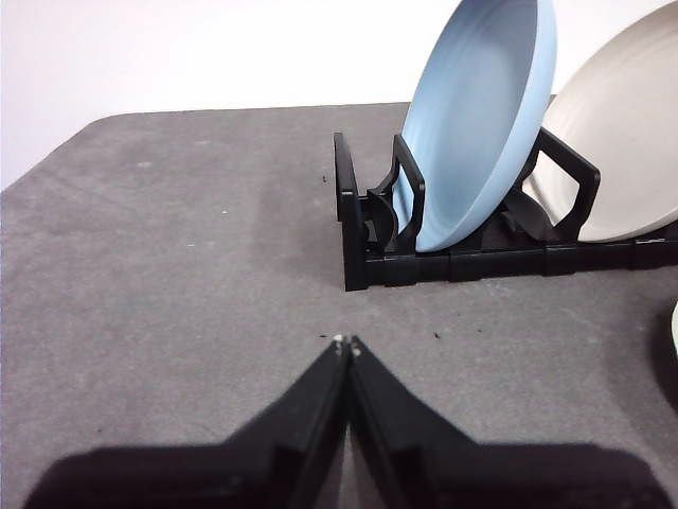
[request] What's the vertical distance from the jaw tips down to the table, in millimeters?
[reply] 119 millimeters
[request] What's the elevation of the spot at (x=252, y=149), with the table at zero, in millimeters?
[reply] 0 millimeters
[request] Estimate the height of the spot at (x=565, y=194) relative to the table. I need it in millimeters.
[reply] 26 millimeters
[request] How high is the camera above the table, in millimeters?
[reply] 215 millimeters
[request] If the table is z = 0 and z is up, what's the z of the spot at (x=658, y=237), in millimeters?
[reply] 28 millimeters
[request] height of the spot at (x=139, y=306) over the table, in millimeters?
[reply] 0 millimeters
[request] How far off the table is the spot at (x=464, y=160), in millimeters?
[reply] 71 millimeters
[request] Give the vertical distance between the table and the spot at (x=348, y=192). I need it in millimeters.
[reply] 78 millimeters
